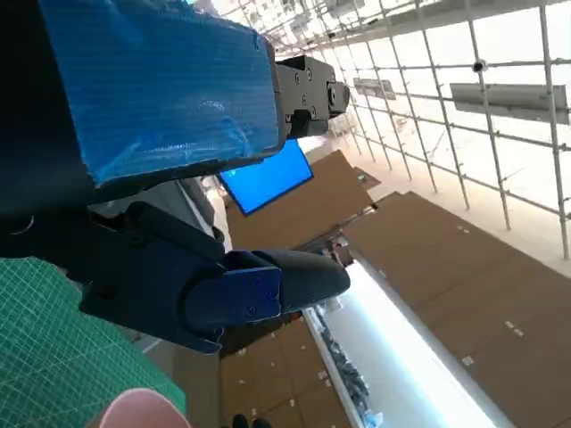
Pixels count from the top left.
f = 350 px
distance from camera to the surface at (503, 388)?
About 5.7 feet.

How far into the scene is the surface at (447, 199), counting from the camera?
About 13.0 feet.

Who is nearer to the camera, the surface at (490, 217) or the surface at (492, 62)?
The surface at (492, 62).

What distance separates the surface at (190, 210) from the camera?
About 3.3 feet.

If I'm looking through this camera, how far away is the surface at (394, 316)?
About 8.8 feet.

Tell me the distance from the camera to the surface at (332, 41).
About 15.7 feet.

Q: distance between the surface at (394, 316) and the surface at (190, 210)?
About 7.0 feet.

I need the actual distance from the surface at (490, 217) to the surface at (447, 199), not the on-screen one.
About 1.9 feet.

